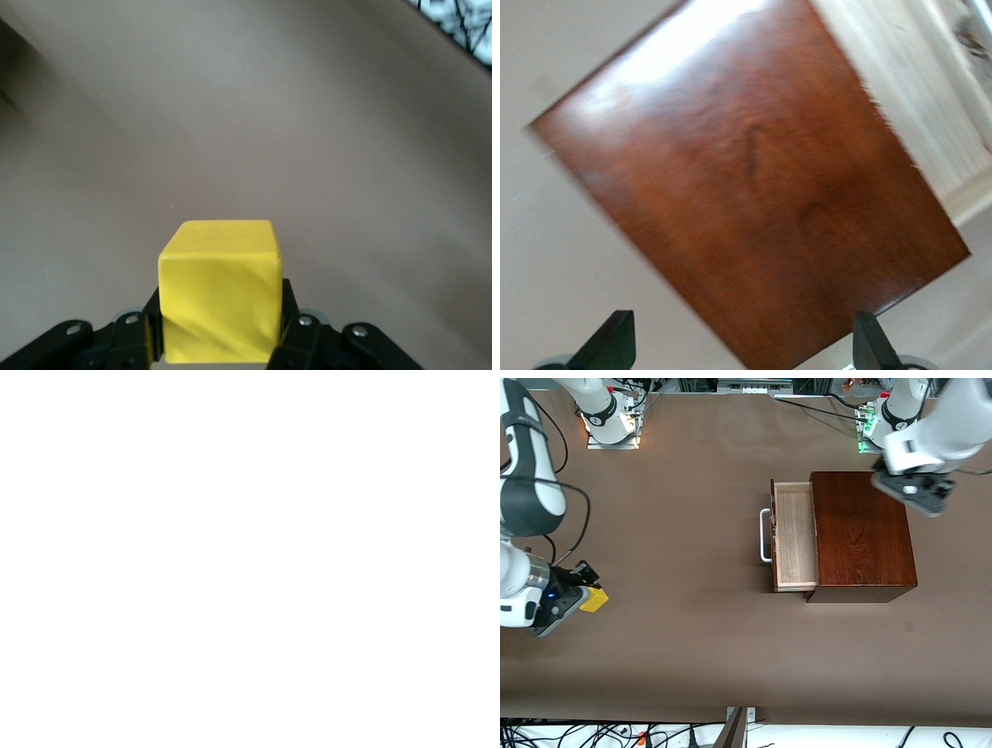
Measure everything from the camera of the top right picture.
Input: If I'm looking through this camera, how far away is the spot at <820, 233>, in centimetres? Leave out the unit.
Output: 34.7
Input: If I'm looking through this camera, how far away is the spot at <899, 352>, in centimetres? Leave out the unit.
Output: 63.0
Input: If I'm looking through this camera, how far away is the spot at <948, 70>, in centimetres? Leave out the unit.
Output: 37.0
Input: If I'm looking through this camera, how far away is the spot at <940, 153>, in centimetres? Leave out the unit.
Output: 40.8
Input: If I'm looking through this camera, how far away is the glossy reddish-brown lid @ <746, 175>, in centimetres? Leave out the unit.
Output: 33.3
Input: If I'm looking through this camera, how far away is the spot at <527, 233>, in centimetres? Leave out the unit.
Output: 58.1
